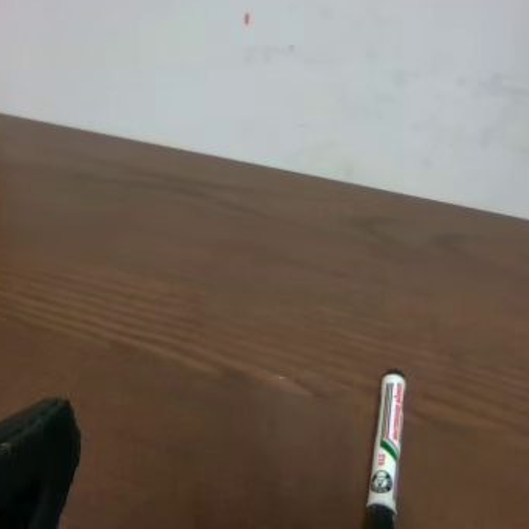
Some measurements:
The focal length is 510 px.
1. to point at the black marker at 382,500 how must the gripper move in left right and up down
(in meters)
Move the gripper 0.038 m to the right and 0.151 m down.
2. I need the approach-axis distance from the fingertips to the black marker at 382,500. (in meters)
0.100 m from the fingertips.
